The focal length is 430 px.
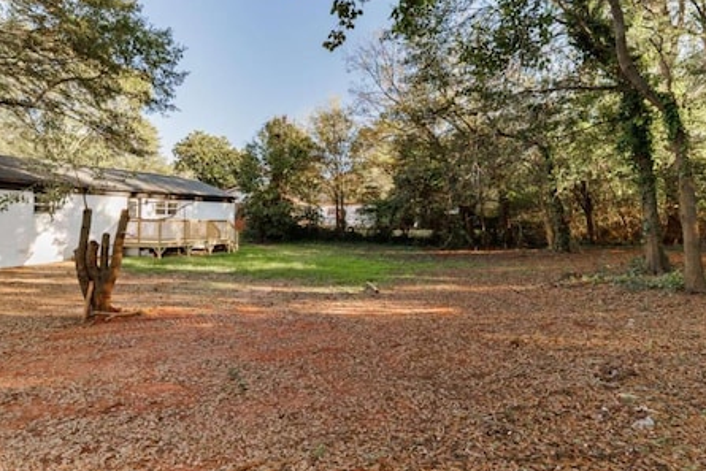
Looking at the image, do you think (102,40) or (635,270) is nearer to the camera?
(102,40)

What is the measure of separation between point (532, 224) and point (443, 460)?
70.9 ft

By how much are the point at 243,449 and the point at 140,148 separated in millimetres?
7521

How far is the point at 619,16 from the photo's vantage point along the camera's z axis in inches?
338

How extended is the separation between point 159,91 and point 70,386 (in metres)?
5.61

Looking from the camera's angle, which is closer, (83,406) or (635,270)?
(83,406)

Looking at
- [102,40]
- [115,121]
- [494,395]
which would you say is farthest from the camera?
[115,121]

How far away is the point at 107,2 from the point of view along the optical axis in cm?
625

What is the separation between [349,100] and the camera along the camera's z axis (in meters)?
21.2

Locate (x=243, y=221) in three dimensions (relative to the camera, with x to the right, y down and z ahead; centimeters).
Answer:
(-668, -92, 2529)

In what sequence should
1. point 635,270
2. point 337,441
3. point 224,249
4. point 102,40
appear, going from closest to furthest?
point 337,441 → point 102,40 → point 635,270 → point 224,249

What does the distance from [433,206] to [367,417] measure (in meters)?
18.9

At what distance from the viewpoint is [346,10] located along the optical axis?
11.2 ft

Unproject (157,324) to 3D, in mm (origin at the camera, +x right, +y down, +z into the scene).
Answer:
(-2982, 1335, 6353)

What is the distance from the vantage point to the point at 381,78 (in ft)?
62.3

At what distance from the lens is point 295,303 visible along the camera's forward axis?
822cm

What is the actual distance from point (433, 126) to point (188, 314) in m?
12.4

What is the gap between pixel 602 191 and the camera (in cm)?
2065

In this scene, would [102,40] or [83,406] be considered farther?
[102,40]

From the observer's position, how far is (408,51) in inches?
541

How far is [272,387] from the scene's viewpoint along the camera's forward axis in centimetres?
405

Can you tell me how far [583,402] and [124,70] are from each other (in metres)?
7.89

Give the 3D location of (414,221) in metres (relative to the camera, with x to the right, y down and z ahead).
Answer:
(3.20, -0.88, 23.82)
